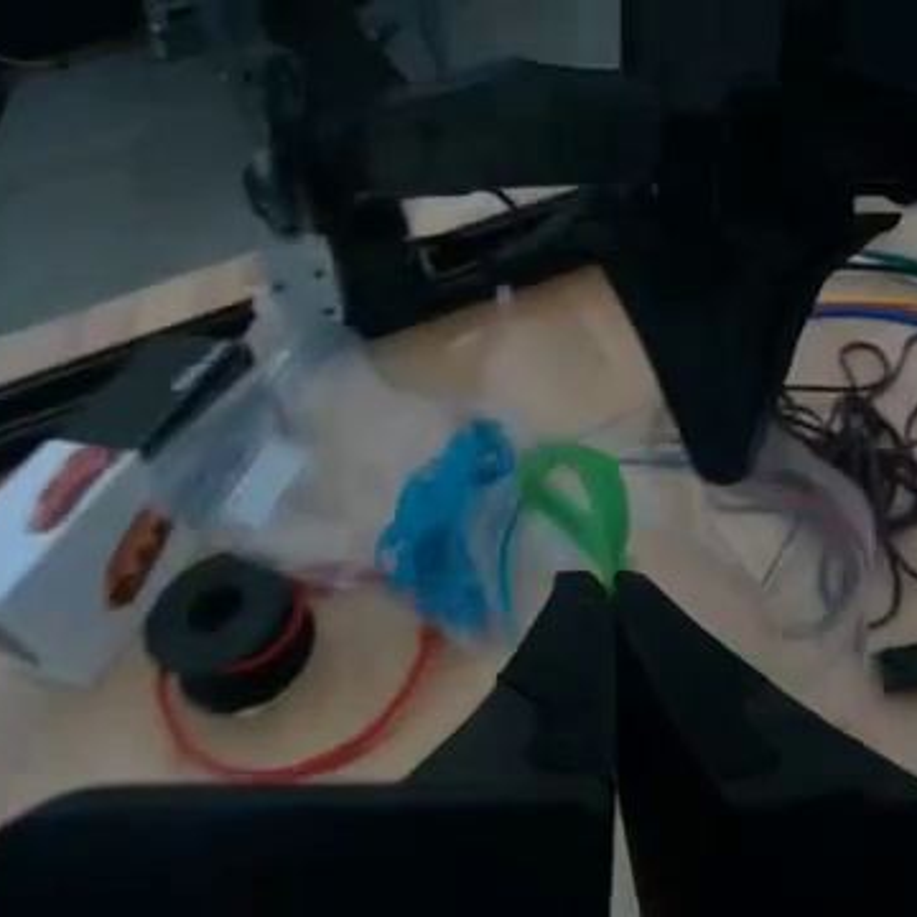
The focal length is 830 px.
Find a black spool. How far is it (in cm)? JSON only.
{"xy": [222, 620], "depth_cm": 36.6}
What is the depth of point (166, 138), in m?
3.018
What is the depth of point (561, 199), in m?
0.587
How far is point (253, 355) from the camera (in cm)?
45.9
